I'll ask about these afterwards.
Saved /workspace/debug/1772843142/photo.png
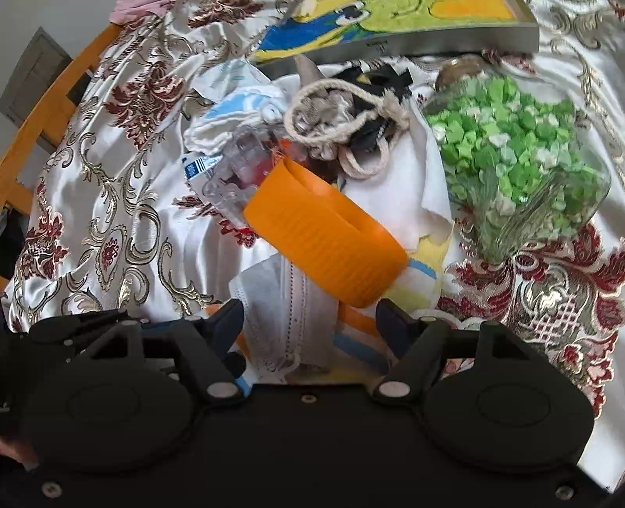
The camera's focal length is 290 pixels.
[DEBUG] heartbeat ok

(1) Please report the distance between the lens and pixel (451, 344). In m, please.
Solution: Looks like 0.083 m.
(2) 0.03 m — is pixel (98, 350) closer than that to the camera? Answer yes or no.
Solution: no
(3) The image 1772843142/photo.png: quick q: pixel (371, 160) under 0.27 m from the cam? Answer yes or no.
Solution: yes
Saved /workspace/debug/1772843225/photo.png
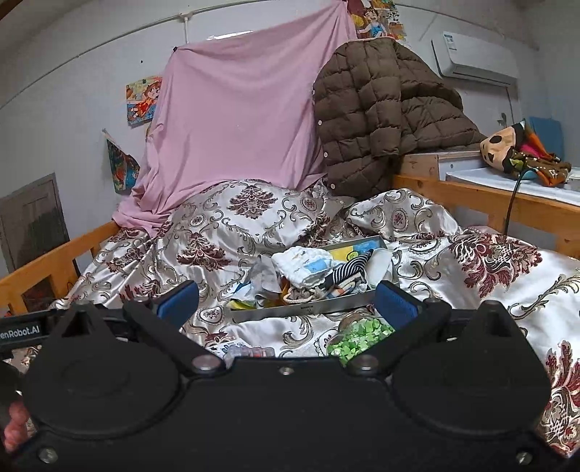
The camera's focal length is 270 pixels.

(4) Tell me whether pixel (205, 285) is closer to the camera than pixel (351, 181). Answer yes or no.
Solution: yes
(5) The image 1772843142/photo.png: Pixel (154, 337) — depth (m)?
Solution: Pixel (154, 337) sits about 0.080 m away.
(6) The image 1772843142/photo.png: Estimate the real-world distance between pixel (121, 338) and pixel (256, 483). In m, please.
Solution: Somewhere around 0.069 m.
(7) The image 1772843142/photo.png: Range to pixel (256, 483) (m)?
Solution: Somewhere near 0.035 m.
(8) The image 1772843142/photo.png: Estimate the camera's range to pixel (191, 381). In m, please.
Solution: Roughly 0.062 m.
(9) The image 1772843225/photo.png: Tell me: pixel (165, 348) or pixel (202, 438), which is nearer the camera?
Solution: Pixel (202, 438) is in front.
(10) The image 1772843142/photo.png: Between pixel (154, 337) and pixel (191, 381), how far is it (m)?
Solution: 0.028 m
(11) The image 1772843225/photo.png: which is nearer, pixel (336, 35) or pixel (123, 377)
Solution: Pixel (123, 377) is closest.
